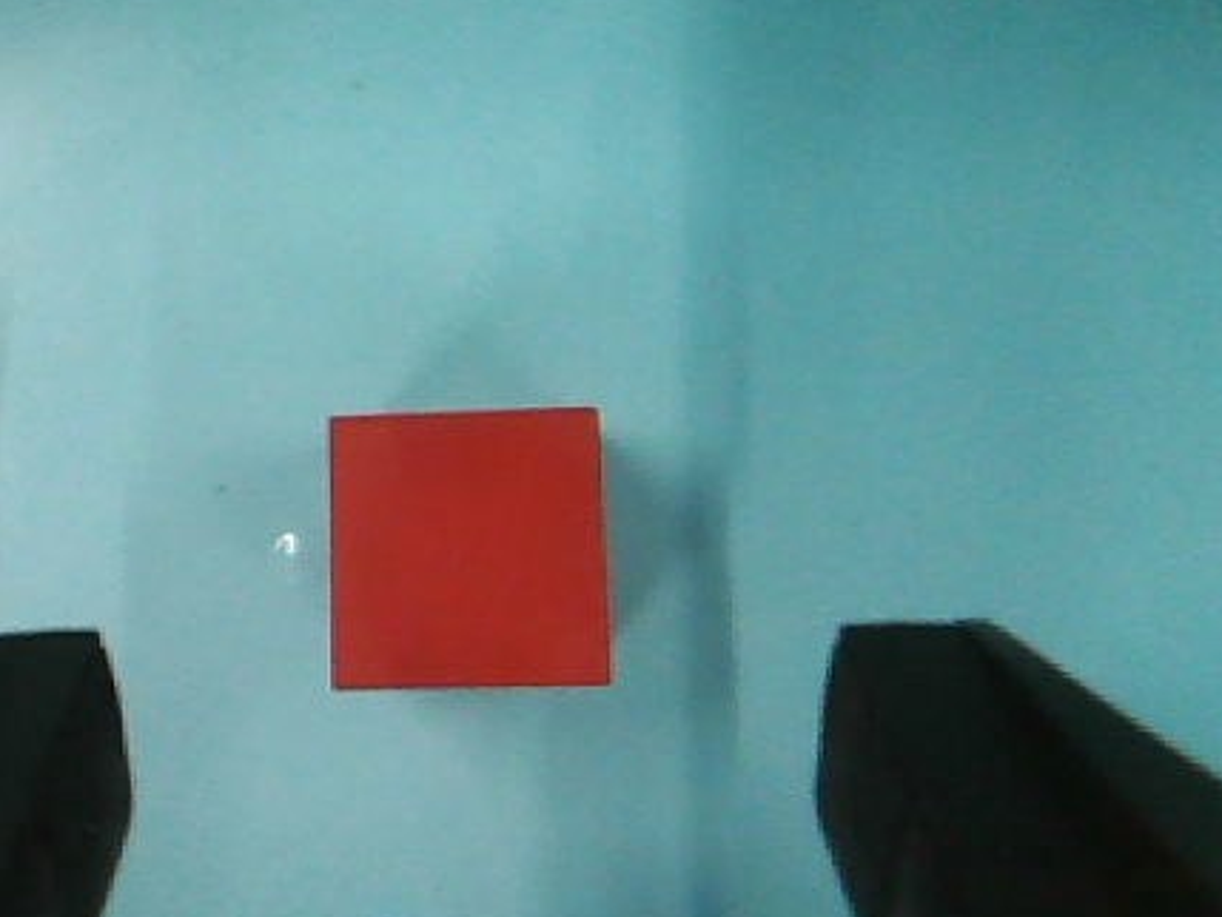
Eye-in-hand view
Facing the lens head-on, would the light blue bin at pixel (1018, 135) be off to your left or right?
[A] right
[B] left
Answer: B
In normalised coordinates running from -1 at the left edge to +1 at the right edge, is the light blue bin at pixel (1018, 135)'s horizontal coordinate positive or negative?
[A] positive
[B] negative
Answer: A
